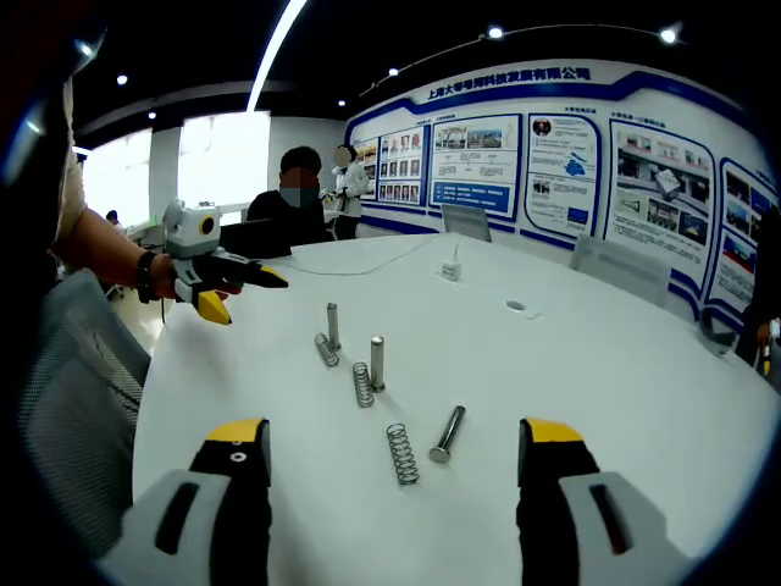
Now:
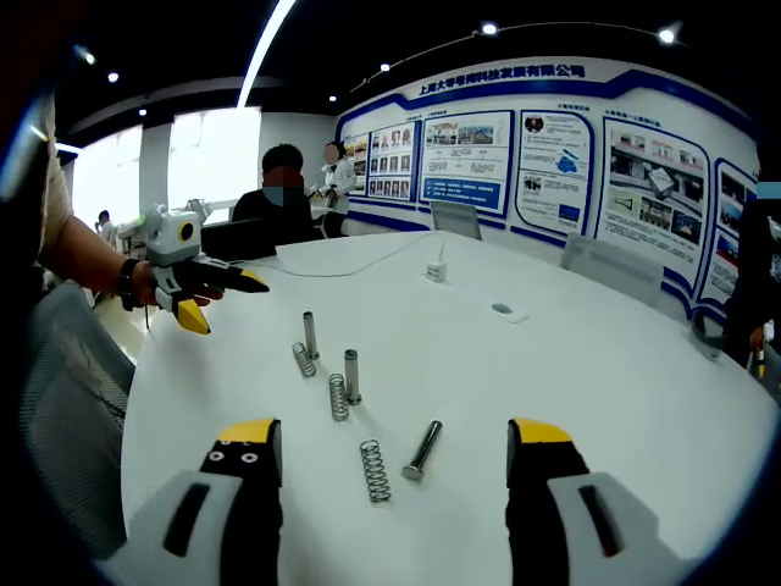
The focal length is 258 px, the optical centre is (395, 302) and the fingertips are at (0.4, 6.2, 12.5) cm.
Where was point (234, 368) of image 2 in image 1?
[255, 358]
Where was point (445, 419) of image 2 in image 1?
[467, 404]
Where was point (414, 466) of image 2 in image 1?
[441, 448]
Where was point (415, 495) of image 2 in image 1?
[442, 476]
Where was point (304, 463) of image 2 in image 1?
[329, 449]
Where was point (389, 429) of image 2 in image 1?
[414, 414]
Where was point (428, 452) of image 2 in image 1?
[454, 435]
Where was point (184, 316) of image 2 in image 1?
[205, 307]
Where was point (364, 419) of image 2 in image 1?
[389, 405]
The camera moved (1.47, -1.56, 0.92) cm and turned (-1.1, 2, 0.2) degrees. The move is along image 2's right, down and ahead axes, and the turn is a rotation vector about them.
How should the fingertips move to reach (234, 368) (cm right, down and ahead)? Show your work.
In image 1: (255, 358)
Lens distortion: too large to triangulate
Depth by eye ≈ 25.5 cm
Right of the camera ≈ -18.9 cm
Down from the camera ≈ 7.8 cm
From the fingertips = (right, down, depth) - fingertips = (-18.9, 7.8, 25.5) - (0.4, 6.2, 12.5) = (-19.3, 1.6, 13.0) cm
If I closed now, would that point be between the fingertips? no
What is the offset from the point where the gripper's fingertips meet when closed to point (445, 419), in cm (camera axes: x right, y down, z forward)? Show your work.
In image 1: (467, 404)
Lens distortion: small
Without the rotation = (467, 404) rotated by (1.1, -2, -0.2) degrees = (457, 397)
Parallax in y = 397 - 419 = -22 px
Pixels from centre = 397 - 302 = 95 px
Depth = (focal length * move down - pixels from centre * move ahead) / parallax = (258 * (-1.56) - 95 * 0.92) / (-22) = (-402.48 - 87.4) / (-22) = -489.88 / (-22) = 22.3 cm
Right of the camera ≈ 4.8 cm
Down from the camera ≈ 11.0 cm
From the fingertips = (right, down, depth) - fingertips = (4.8, 11.0, 22.3) - (0.4, 6.2, 12.5) = (4.4, 4.8, 9.8) cm
If I closed now, would that point be between the fingertips? no
